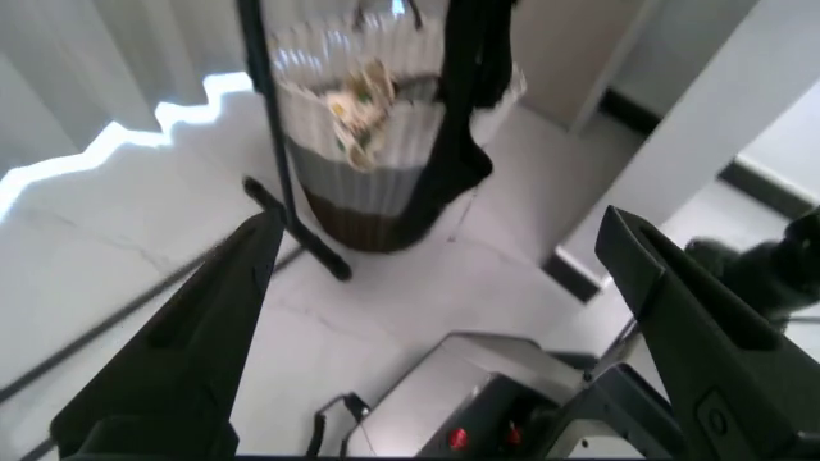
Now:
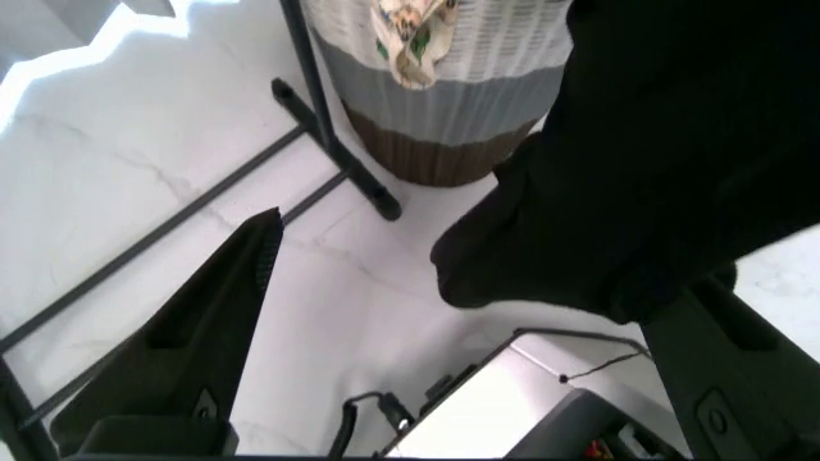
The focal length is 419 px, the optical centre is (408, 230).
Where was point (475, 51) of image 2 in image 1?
[401, 148]
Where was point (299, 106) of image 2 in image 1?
[267, 198]
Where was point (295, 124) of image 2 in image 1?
[262, 210]
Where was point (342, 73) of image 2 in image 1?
[307, 168]
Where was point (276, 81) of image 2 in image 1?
[247, 179]
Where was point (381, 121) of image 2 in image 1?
[336, 201]
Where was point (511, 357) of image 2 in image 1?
[442, 354]
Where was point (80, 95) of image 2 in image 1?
[73, 192]
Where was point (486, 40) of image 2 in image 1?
[407, 141]
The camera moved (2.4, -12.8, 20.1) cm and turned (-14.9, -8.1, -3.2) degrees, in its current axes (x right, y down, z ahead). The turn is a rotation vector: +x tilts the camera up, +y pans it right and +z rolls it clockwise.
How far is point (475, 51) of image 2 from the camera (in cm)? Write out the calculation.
In image 1: (401, 148)
Lens distortion: small
With the camera's turn undone = (401, 148) rotated by (14.9, 8.1, 3.2) degrees = (471, 26)
Parallax in y = 26 − 51 = -25 px
Pixels from centre = 26 − 230 = -204 px
Depth = (focal length × move down − pixels from centre × move ahead) ÷ parallax = (419 × (-12.8) − (-204) × 20.1) ÷ (-25) = (-5363.2 − (-4100.4)) ÷ (-25) = -1262.8 ÷ (-25) = 50.5 cm
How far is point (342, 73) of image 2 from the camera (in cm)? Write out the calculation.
In image 1: (307, 168)
Lens distortion: small
With the camera's turn undone = (307, 168) rotated by (14.9, 8.1, 3.2) degrees = (370, 48)
Parallax in x = 370 − 342 = 28 px
Pixels from centre = 370 − 408 = -38 px
Depth = (focal length × move right − pixels from centre × move ahead) ÷ parallax = (419 × 2.4 − (-38) × 20.1) ÷ 28 = (1005.6 − (-763.8)) ÷ 28 = 1769.4 ÷ 28 = 63.2 cm
